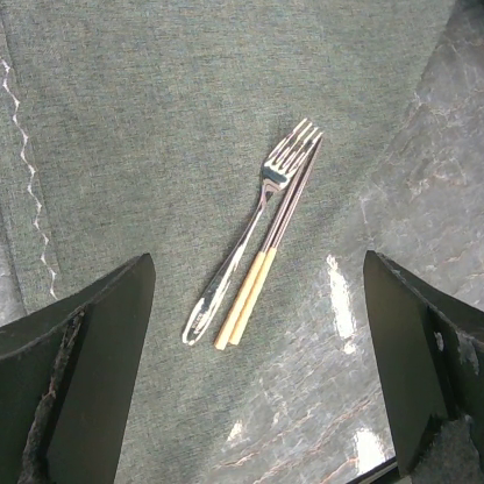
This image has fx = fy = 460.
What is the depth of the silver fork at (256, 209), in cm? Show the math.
Actual size ≈ 20.0 cm
Edges: (182, 334), (309, 121)
Size in the image = √((309 - 182)² + (334 - 121)²) = 248 px
Depth = focal length × actual size / size in the image = 460 × 20.0 / 248 = 37.1 cm
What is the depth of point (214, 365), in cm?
34.7
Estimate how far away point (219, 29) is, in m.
0.352
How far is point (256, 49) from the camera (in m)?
0.367
